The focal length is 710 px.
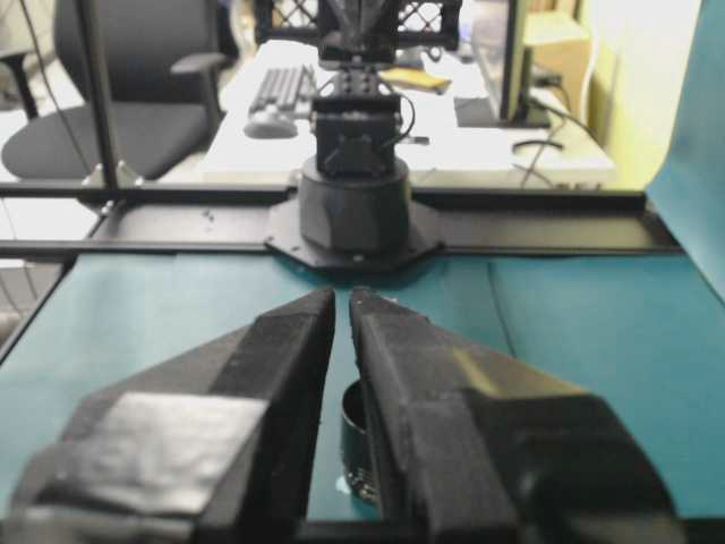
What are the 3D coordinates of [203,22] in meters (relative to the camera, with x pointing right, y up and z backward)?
(-0.516, 0.843, -2.093)

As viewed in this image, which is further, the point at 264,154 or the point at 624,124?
the point at 624,124

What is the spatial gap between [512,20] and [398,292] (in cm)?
71.0

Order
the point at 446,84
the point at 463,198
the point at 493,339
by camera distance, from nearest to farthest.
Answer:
the point at 493,339, the point at 463,198, the point at 446,84

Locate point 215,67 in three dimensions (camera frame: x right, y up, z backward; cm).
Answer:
(-45.9, 67.7, -201.0)

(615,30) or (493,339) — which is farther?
(615,30)

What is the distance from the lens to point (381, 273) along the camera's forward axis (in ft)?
2.660

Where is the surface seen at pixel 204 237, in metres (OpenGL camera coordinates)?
(-0.219, 0.086, -0.901)

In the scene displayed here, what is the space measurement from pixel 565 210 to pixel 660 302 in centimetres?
27.0

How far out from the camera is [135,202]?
1.005m

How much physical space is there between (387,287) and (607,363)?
9.81 inches

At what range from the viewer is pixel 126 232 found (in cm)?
91.4

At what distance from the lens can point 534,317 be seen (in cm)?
73.1

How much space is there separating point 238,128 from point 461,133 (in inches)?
17.02

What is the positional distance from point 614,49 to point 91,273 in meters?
1.547

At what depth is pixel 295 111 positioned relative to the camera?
1.395m

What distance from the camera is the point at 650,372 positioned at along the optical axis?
645 millimetres

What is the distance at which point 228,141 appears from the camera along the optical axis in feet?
4.274

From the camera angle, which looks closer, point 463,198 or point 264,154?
point 463,198

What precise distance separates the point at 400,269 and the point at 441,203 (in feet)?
0.711

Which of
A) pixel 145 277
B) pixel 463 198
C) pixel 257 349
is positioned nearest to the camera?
pixel 257 349

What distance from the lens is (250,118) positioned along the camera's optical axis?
52.37 inches

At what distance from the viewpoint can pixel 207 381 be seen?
0.073 meters
